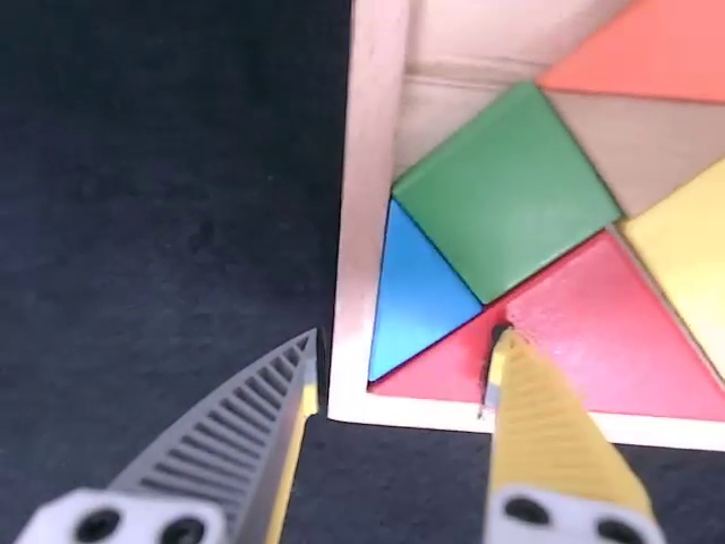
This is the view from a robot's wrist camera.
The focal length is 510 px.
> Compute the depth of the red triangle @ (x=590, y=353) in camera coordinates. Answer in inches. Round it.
Close to 5 inches.
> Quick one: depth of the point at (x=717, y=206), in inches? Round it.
That's 4 inches.
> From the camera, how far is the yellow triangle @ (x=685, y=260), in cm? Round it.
About 11 centimetres from the camera.
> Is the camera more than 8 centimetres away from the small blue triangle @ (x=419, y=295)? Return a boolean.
True
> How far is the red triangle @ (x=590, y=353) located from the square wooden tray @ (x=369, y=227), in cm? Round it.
My estimate is 6 centimetres.
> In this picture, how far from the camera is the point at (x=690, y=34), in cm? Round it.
Maybe 9 centimetres.
